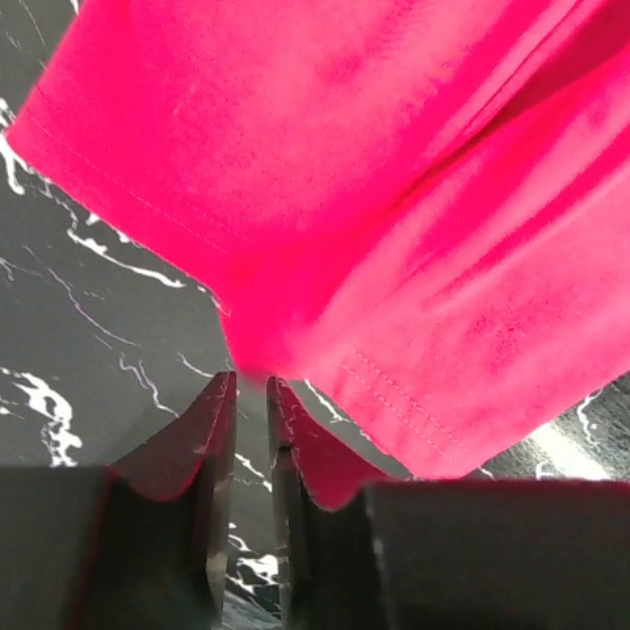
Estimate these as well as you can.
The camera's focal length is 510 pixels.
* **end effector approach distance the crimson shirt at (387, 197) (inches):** 1.9
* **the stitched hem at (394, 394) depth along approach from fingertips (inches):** 0.8
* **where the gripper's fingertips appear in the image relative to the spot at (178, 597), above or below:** above
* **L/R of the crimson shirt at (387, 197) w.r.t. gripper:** right
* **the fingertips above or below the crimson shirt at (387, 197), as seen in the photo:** below
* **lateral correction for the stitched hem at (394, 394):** right
